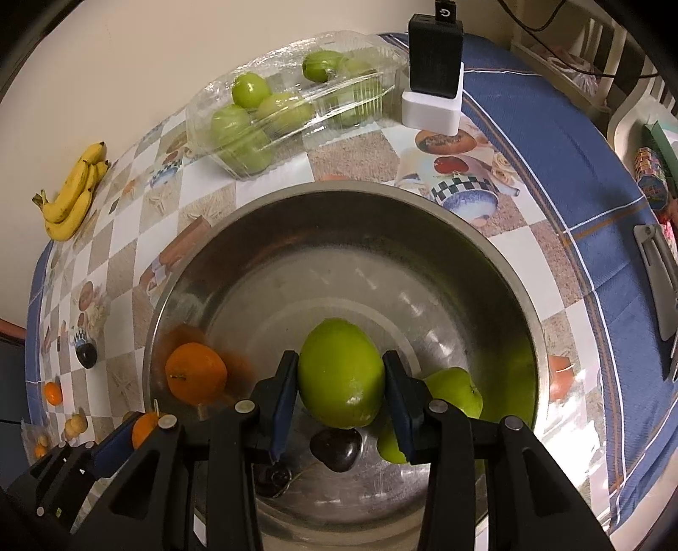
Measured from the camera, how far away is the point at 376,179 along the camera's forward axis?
17.1cm

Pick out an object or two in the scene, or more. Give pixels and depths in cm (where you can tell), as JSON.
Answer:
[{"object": "steel bowl", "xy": [487, 254], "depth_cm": 11.1}, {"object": "plugged-in charger block", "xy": [435, 63]}, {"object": "box", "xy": [296, 97]}, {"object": "plain cream wall", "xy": [127, 63]}, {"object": "green fruit", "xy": [340, 373], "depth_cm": 10.0}]

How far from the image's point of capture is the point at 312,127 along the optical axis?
174mm

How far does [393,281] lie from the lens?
0.483 feet

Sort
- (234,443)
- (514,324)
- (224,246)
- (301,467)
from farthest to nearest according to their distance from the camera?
(224,246) → (301,467) → (514,324) → (234,443)

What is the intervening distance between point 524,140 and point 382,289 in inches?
7.63

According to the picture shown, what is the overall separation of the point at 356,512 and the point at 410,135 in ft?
0.90

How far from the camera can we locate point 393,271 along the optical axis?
0.15 m

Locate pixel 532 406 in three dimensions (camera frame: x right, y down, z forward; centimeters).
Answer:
(9.2, 5.4, 8.9)

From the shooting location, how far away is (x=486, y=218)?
0.15 metres

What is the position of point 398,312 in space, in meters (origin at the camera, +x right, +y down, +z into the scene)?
(0.034, 0.012, 0.143)

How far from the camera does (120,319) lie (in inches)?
7.54

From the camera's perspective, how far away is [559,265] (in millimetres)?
127

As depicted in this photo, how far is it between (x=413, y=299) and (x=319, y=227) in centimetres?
7.0

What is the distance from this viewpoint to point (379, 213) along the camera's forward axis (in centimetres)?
13.8

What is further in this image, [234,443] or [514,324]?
[514,324]

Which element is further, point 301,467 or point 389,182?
point 389,182

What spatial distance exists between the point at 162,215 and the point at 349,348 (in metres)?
0.23
